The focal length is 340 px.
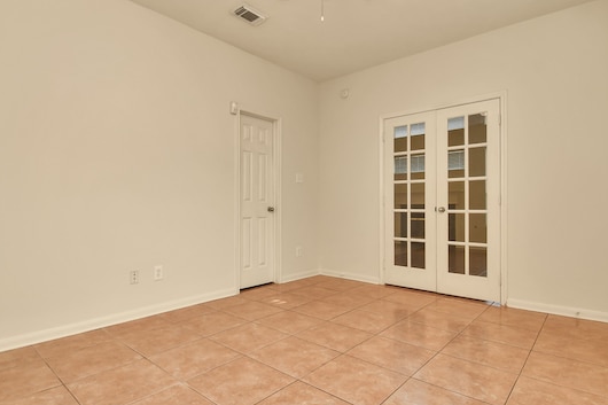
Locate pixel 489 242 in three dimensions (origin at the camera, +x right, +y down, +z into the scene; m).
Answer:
(1.92, 0.42, 3.74)

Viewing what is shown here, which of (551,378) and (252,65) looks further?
(252,65)

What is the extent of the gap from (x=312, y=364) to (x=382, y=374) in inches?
16.8

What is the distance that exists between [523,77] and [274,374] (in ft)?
11.8

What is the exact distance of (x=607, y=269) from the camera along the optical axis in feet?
10.4

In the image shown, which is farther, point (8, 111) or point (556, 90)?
point (556, 90)

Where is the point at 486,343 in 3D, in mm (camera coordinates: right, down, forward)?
(1332, 1037, 2606)

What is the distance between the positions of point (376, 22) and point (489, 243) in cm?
254

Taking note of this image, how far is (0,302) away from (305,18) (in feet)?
11.4

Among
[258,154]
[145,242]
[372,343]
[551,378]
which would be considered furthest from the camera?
[258,154]

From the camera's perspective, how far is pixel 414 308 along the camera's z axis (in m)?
3.48

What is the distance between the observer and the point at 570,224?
11.0ft

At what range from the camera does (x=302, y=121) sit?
487 centimetres

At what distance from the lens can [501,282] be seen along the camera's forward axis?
3650 mm

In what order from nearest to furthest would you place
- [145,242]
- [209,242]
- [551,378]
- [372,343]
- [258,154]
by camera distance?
1. [551,378]
2. [372,343]
3. [145,242]
4. [209,242]
5. [258,154]

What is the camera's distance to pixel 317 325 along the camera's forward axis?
292cm

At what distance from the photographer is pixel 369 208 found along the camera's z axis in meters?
4.59

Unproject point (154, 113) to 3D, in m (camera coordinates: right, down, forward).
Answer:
(-1.41, -0.84, 3.15)

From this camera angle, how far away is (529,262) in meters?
3.53

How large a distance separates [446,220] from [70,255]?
3725 millimetres

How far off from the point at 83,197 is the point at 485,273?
3.94 metres

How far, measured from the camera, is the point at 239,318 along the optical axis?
9.99ft
